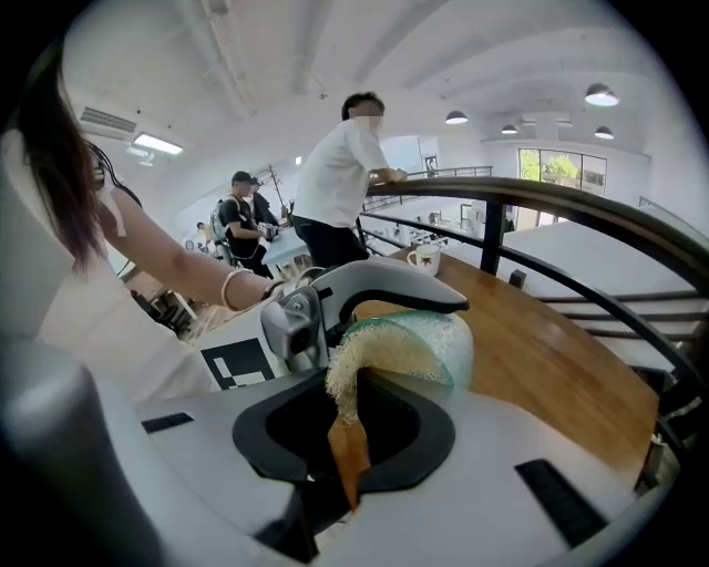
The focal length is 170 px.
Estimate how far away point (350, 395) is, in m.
0.090
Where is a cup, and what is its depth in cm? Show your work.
Position in the image: (427, 255)
Endpoints: (414, 250), (439, 262)
Size in pixels = √((439 - 414)² + (262 - 250)²) = 28 px
Actual size ≈ 8.7 cm
Distance = focal length · actual size / size in pixels = 170 · 8.7 / 28 = 52.8 cm
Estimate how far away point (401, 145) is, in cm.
338.6
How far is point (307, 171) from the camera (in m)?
0.812
